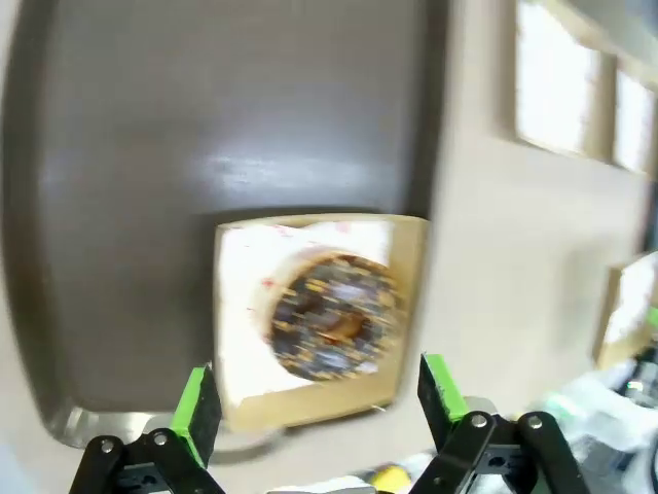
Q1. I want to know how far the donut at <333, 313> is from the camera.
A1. about 0.236 metres

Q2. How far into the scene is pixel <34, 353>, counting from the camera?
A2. about 0.187 metres

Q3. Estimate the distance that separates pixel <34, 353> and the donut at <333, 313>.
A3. about 0.208 metres

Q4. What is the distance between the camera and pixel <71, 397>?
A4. about 0.216 metres

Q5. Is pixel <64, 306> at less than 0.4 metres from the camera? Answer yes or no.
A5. yes

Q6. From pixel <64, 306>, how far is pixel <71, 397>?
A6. about 0.075 metres

